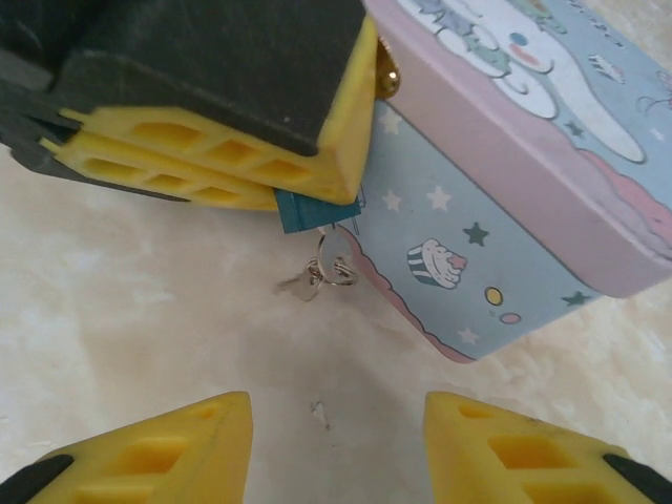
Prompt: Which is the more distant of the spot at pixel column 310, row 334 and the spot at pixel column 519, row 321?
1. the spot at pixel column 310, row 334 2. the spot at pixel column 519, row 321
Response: 1.

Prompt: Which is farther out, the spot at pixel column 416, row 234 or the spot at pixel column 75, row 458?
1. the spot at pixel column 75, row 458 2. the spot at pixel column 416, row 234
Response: 2.

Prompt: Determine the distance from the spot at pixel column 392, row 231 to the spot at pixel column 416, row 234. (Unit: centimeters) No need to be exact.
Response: 1 cm

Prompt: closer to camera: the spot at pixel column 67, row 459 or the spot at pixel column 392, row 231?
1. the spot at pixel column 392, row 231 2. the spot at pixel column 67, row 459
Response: 2.

